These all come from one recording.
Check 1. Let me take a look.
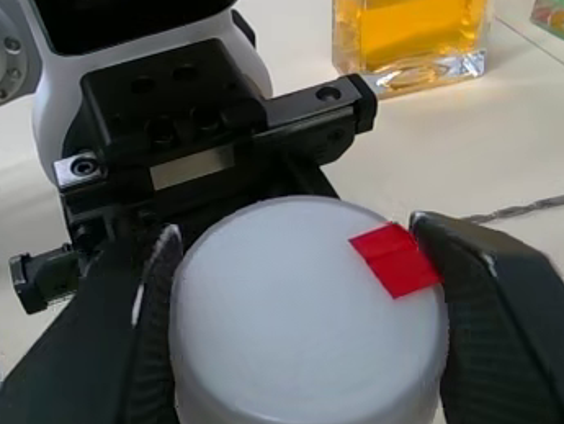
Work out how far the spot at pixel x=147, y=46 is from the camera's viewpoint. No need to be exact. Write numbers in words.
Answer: one hundred thirty-five millimetres
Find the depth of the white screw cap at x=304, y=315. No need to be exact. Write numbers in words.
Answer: eighty-five millimetres
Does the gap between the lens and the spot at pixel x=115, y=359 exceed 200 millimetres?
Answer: no
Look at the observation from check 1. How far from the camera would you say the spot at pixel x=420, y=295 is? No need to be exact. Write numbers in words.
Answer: eighty-six millimetres
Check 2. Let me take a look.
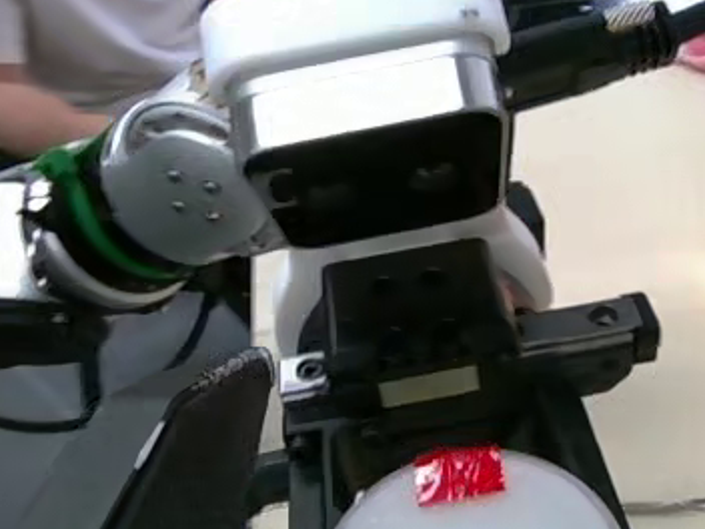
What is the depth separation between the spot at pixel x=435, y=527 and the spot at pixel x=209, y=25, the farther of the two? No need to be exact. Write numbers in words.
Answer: twenty-five millimetres
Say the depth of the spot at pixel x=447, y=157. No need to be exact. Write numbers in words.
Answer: one hundred twenty-seven millimetres
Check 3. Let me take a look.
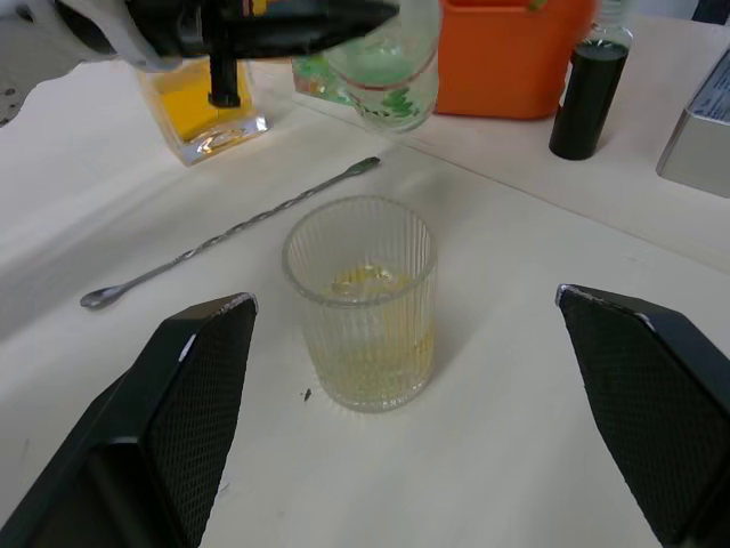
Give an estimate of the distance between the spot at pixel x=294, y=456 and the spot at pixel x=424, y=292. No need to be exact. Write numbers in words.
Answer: one hundred eleven millimetres
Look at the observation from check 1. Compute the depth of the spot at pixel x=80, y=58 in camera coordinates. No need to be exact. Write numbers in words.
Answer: one hundred thirty-one millimetres
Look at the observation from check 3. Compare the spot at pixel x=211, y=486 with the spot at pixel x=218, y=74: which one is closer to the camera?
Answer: the spot at pixel x=211, y=486
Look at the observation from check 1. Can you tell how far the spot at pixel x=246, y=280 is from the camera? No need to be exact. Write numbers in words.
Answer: eighty-nine millimetres
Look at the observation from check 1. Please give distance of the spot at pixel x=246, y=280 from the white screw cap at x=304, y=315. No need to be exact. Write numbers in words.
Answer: ten millimetres
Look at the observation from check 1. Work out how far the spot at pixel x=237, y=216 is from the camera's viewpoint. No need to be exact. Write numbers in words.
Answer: ninety-eight millimetres
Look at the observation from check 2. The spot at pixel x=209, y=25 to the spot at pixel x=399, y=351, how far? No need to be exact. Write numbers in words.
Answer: sixty millimetres
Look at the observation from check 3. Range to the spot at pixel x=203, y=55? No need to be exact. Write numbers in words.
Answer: two hundred eighteen millimetres
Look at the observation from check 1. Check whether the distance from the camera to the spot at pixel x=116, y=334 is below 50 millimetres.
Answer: no
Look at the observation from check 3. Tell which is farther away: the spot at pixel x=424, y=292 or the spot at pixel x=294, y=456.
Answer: the spot at pixel x=294, y=456
